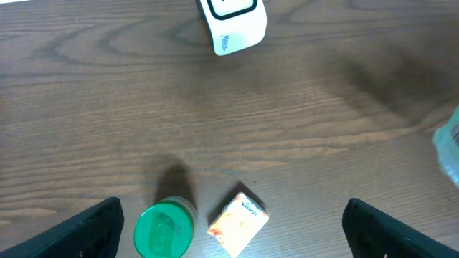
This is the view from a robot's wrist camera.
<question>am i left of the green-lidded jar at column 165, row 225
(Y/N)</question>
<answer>N</answer>
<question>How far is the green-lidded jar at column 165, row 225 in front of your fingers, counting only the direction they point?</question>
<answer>11.3 centimetres or so.</answer>
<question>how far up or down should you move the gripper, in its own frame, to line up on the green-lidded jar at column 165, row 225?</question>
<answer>Go 13.7 centimetres down.</answer>
